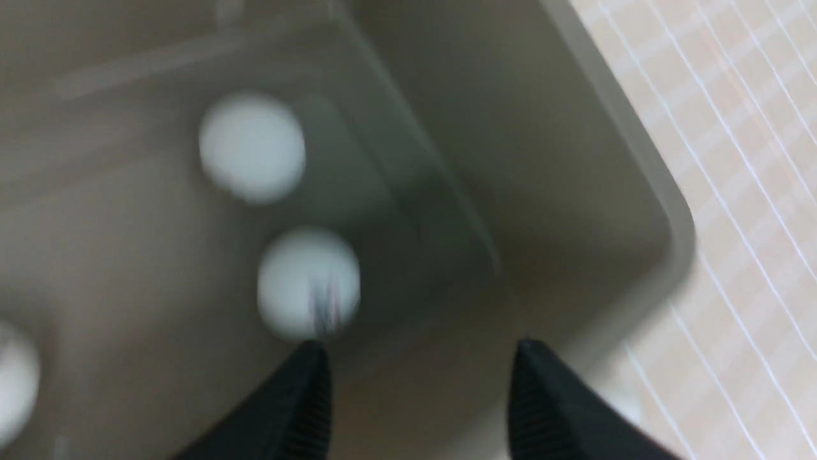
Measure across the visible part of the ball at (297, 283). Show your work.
Real size ≈ 4.5 cm
Endpoints: (258, 283), (359, 283)
Size in pixels = 359 - 258 = 101 px
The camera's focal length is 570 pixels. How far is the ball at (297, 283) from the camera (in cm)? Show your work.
Distance = focal length · real size / size in pixels = 570 · 4.5 / 101 = 25.4 cm
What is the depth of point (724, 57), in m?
0.428
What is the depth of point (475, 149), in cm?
29.2
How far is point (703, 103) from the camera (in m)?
0.406
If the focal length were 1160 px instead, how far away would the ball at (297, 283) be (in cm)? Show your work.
Distance = focal length · real size / size in pixels = 1160 · 4.5 / 101 = 51.7 cm
